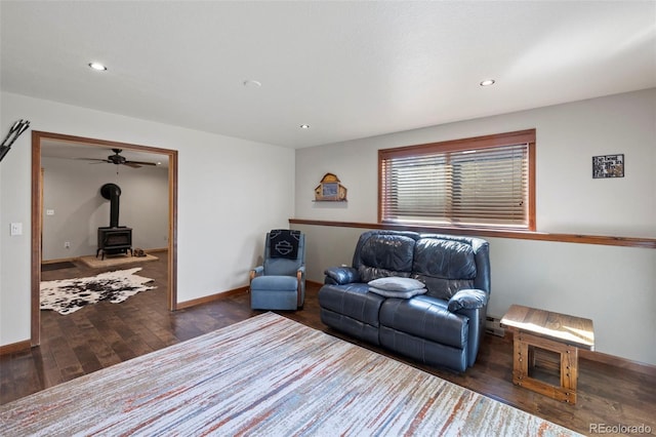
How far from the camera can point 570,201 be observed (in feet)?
9.61

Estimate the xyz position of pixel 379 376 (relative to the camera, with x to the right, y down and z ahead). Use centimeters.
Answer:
(42, 129, 239)

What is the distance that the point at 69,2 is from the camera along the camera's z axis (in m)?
1.55

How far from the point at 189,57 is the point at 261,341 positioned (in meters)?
2.57

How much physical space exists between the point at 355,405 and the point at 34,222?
3530 millimetres

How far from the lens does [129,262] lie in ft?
22.9

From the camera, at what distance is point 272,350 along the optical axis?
2785 millimetres

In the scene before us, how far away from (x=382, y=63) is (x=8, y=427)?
11.1ft

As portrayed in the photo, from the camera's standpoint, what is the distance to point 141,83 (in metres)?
2.55

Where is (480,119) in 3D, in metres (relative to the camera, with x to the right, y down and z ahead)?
(1.79, -1.16, 3.45)

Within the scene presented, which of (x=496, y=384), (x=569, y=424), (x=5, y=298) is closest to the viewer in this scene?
(x=569, y=424)

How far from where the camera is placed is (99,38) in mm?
1864

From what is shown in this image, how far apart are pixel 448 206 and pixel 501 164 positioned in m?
0.77

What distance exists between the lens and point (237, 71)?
2.30 meters

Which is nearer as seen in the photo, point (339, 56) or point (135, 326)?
point (339, 56)

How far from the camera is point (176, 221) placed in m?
3.96

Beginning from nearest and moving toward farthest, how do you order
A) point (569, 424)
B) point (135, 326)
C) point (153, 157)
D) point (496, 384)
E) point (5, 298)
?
point (569, 424) → point (496, 384) → point (5, 298) → point (135, 326) → point (153, 157)

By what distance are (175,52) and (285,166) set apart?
339 cm

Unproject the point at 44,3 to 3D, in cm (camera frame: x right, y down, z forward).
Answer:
(-150, -113, 155)

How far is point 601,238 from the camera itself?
2.70 m

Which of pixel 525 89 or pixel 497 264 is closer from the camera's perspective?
pixel 525 89

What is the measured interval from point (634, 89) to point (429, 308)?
2.64m

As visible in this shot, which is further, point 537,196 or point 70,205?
point 70,205
